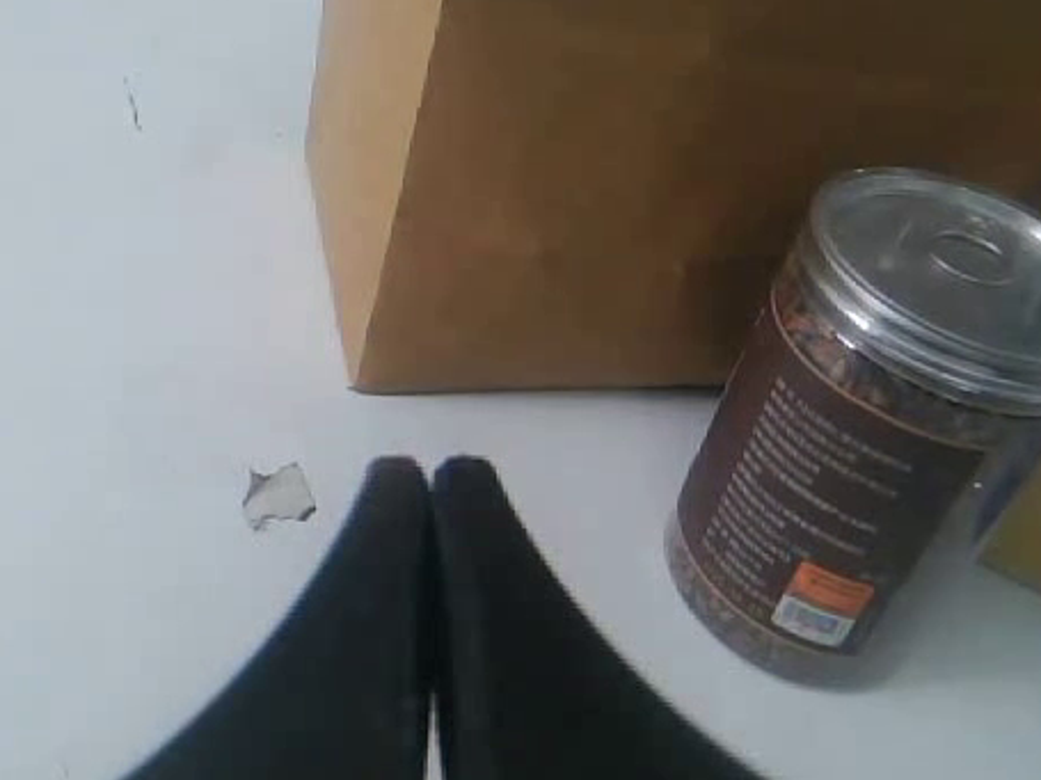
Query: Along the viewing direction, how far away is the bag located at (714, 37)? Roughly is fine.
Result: Its depth is about 29 cm.
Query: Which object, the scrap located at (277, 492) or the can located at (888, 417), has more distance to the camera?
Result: The scrap is deeper.
